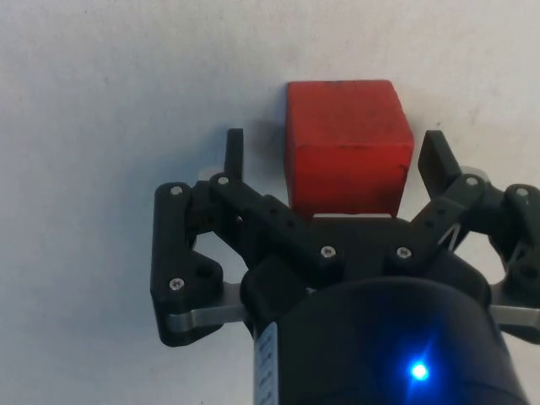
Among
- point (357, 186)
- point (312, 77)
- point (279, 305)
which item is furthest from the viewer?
point (312, 77)

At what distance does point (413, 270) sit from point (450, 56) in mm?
141

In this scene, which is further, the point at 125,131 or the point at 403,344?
the point at 125,131

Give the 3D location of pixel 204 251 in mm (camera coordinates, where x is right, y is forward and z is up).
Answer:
(-42, 322, -25)

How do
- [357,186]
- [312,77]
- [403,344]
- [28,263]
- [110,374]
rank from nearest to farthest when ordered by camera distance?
[403,344], [357,186], [312,77], [28,263], [110,374]

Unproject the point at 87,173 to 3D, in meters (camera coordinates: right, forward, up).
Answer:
(-0.097, 0.271, 0.020)

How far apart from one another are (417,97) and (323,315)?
0.164 m

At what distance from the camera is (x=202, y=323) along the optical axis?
14.9cm

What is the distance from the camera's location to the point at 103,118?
249 mm

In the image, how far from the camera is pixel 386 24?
22.3cm

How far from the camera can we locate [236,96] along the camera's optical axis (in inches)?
9.60

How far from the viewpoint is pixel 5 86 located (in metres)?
0.235

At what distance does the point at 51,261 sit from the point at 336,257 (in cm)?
23.8

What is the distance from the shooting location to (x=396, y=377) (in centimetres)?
10.2

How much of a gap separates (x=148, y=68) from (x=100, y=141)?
49mm

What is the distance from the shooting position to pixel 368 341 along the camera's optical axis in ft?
0.356

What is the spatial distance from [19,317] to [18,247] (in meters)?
0.073

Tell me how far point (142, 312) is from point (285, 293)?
0.800 feet

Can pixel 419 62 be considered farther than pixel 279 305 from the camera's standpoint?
Yes

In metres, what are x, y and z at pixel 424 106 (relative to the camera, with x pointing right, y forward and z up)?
(0.075, 0.253, 0.052)

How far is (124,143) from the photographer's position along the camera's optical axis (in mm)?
259

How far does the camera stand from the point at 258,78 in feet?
0.779

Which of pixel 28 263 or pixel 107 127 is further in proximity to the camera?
pixel 28 263
